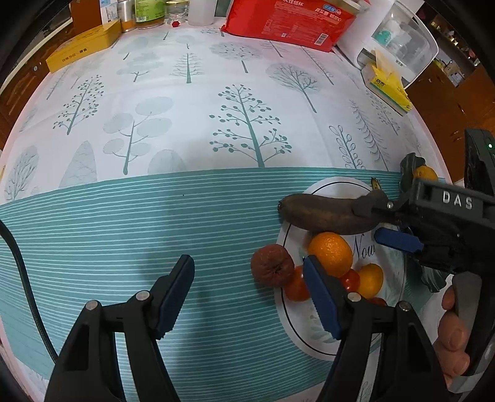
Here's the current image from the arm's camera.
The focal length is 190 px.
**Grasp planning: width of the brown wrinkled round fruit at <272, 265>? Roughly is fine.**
1 inch

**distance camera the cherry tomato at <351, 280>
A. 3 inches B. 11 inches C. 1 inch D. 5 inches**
D. 5 inches

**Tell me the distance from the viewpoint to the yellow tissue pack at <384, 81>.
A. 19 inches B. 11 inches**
B. 11 inches

